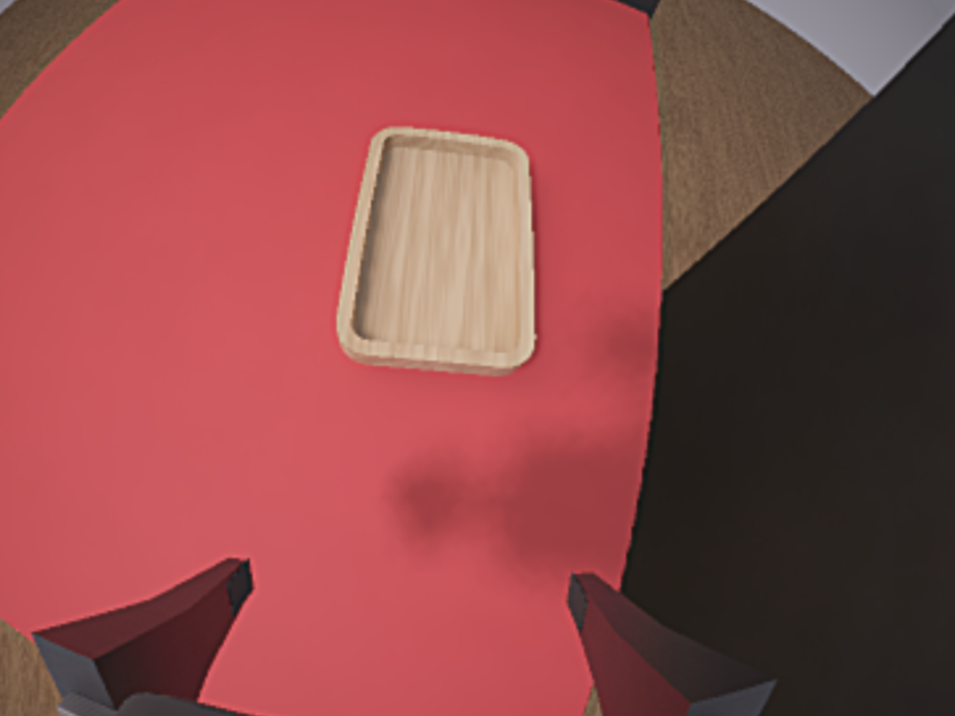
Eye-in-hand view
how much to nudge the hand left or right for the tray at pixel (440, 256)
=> 8 mm right
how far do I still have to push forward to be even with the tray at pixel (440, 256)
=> about 158 mm
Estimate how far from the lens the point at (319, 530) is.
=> about 215 mm
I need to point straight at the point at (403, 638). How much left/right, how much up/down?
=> 11 mm left, then 81 mm down
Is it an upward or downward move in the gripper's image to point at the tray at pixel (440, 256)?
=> up
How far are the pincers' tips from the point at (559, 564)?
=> about 132 mm
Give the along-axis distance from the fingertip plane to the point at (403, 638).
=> about 75 mm
